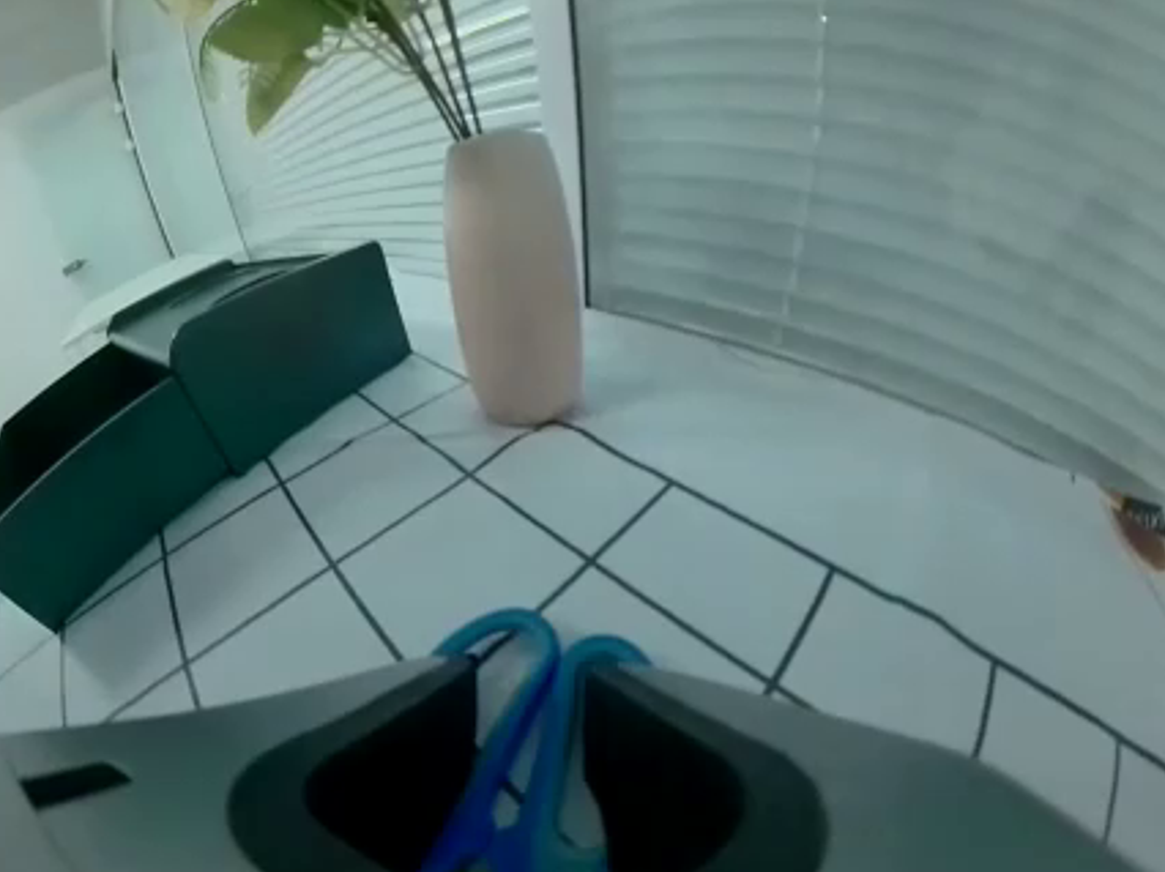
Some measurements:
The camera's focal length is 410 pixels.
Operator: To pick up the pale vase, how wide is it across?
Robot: 57 mm
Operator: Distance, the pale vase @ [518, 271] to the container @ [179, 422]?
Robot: That's roughly 174 mm.
